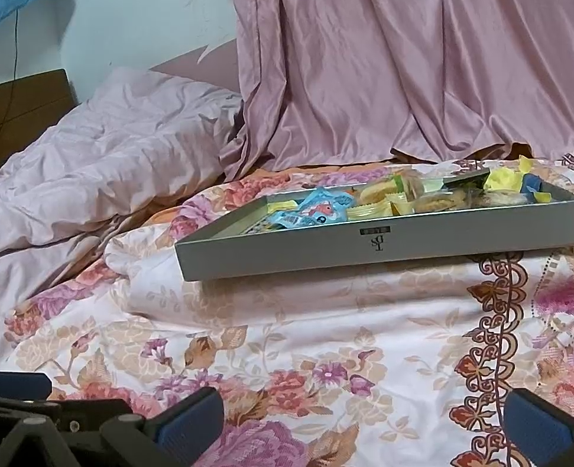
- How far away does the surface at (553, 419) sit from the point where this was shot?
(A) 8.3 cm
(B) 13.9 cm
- A
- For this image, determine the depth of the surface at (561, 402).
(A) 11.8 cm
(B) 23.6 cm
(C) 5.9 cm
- B
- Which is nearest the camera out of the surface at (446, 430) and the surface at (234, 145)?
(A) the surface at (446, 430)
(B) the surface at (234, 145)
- A
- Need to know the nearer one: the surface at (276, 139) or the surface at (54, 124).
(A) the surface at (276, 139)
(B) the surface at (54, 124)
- A
